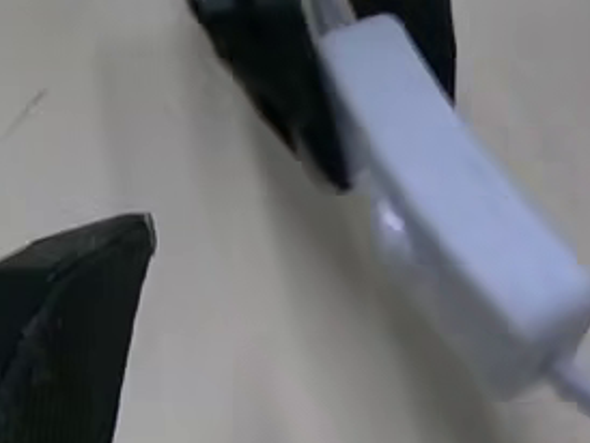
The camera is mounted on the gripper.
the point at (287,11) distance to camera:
12.6 cm.
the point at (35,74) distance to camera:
23.5 cm.
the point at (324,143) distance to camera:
12.8 cm.
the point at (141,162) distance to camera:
22.3 cm.
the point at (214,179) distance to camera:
22.1 cm.
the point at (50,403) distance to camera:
7.4 cm.
